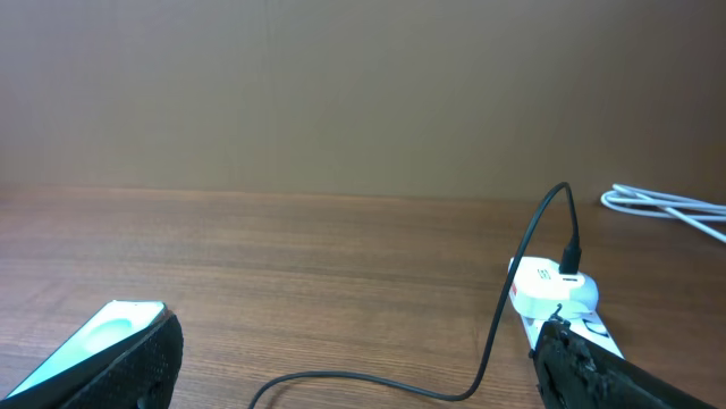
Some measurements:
Estimate how far from the lens the surface at 84,242 is. Answer in a sentence.
Answer: Its depth is about 52.1 centimeters.
Work out how far the surface at 129,370 is from the camera's viewpoint. Tell me briefly.
Answer: 7.4 centimeters, roughly.
Depth of the surface at 347,257 from the viewer? Answer in a sentence.
Answer: The surface at 347,257 sits about 47.3 centimeters away.
The surface at 448,122 — depth? Tell me briefly.
Answer: 58.2 centimeters.
What depth does the camera see the surface at 701,362 at? Tell me briefly.
Answer: Approximately 31.4 centimeters.
Is the gap between the camera and the surface at 35,269 smaller than 100 centimeters?
Answer: Yes.
Straight-line distance, the surface at 448,122 to the surface at 35,269? Tell me briefly.
Answer: Estimated: 60.3 centimeters.
what is distance of the surface at 219,163 to the camera
Tell me briefly.
Answer: 66.0 centimeters.
